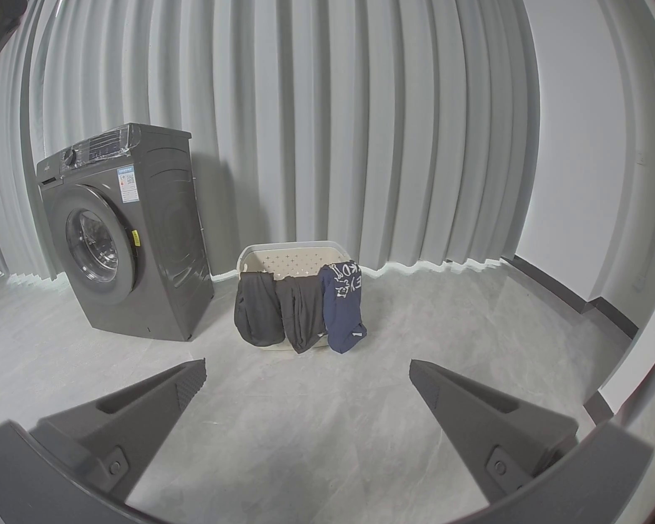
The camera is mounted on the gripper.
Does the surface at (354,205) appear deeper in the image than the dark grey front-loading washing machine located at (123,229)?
yes
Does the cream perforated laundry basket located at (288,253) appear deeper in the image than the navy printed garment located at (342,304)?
yes
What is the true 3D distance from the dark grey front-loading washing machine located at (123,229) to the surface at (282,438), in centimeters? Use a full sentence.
The Euclidean distance from the dark grey front-loading washing machine located at (123,229) to the surface at (282,438) measures 78.6 cm.
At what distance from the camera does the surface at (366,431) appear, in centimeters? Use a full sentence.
From the lens, the surface at (366,431) is about 53.6 cm away.
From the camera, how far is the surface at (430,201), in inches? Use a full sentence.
The z-distance from the camera to the surface at (430,201) is 49.7 in.
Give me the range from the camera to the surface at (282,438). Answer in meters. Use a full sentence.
Along the camera's viewing axis, the surface at (282,438) is 0.502 m out.
